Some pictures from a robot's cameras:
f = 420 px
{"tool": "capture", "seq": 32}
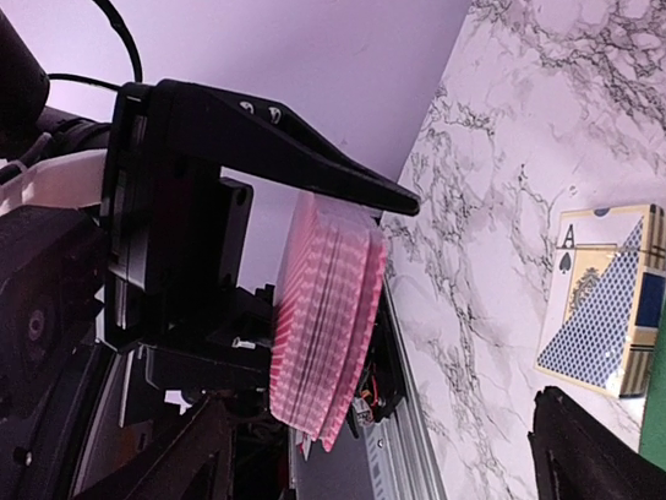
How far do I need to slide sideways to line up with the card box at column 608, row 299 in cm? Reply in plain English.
About 10.8 cm right.
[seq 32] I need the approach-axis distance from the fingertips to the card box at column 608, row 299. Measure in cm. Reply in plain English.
7.7 cm more.
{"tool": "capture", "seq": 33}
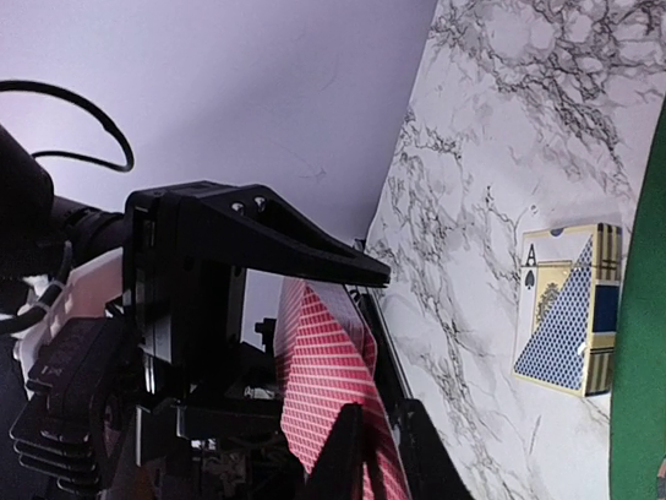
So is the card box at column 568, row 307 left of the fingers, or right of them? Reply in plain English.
It's right for the card box at column 568, row 307.
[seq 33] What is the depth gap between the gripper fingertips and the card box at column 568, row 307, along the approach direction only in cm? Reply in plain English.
That'd be 9.8 cm.
